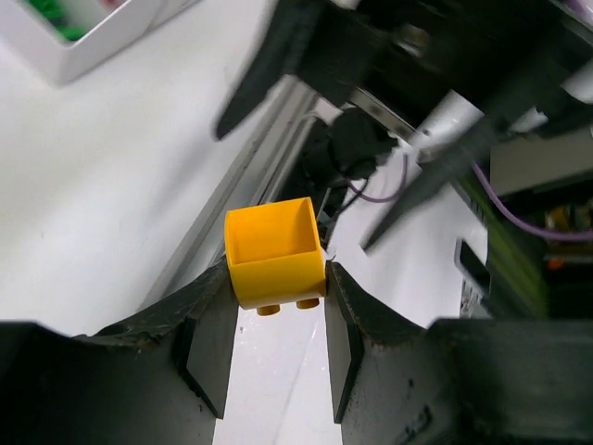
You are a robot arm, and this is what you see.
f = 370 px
<question>How much distance separates the camera from pixel (233,21)? In mm, please. Answer in JSON.</question>
<answer>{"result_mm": 555}</answer>
<question>How much distance separates the camera from pixel (513,85)? In mm, please. Answer in JSON.</question>
<answer>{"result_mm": 155}</answer>
<question>How much distance separates the camera from pixel (287,388)? In mm, please. Answer in JSON.</question>
<answer>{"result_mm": 449}</answer>
<question>How much distance separates the camera from pixel (372,237)? In mm, please. Answer in JSON.</question>
<answer>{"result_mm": 174}</answer>
<question>How much distance separates the camera from pixel (543,71)? In mm, please. Answer in JSON.</question>
<answer>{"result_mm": 148}</answer>
<question>How much distance separates the camera from pixel (287,27)? In mm, please. Answer in JSON.</question>
<answer>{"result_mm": 165}</answer>
<question>Estimate the real-world distance between pixel (287,27) and pixel (233,21). In mm, please. Answer in JSON.</question>
<answer>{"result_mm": 460}</answer>
<question>Find the distance between pixel (587,216) and the camera. In mm, please. Answer in JSON.</question>
<answer>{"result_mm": 4468}</answer>
